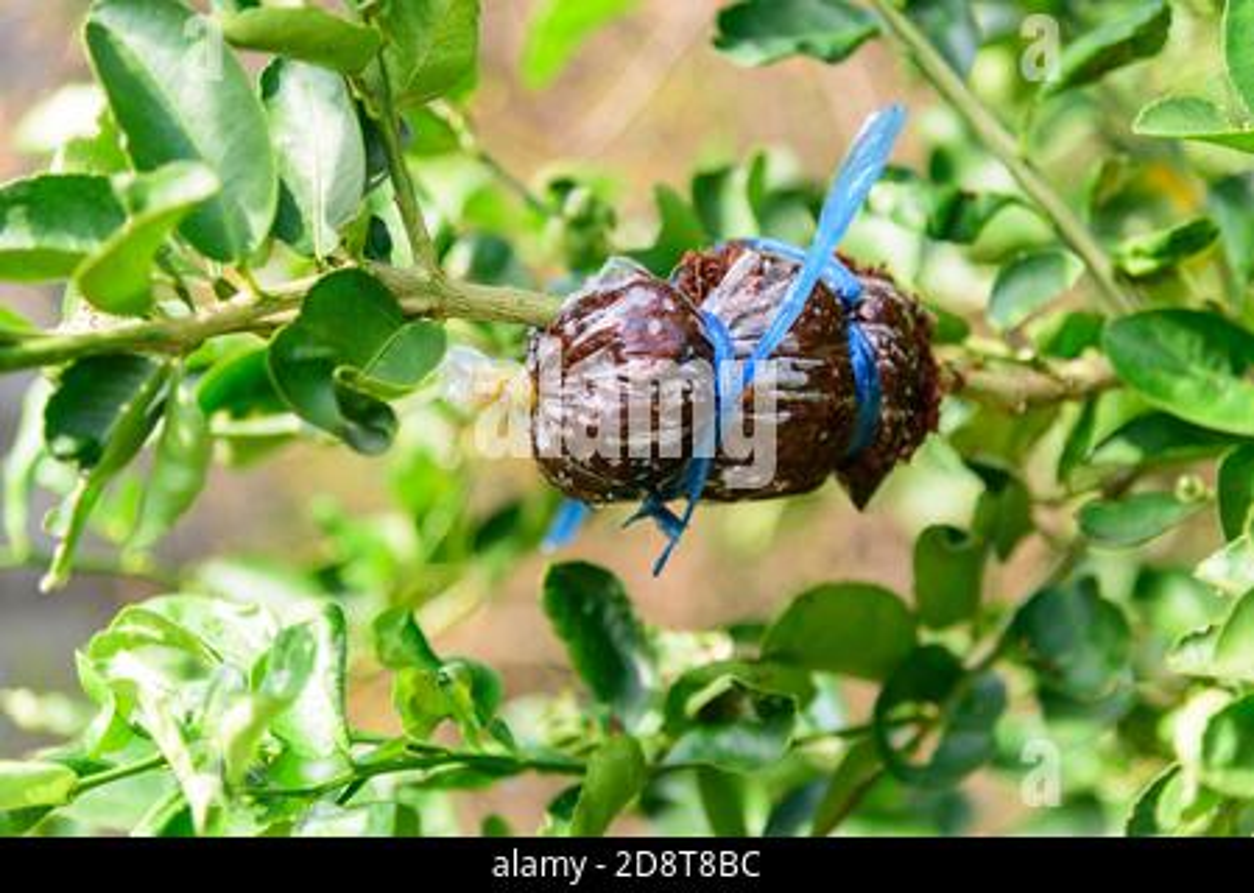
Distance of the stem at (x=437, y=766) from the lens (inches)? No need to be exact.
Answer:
30 in
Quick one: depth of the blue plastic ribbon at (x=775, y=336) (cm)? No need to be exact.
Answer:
73 cm
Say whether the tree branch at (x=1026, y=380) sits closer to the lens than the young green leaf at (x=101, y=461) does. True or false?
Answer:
false
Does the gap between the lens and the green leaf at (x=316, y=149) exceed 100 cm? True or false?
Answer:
false
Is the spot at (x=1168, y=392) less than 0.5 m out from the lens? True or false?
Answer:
false
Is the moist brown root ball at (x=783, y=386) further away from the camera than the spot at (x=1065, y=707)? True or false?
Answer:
false
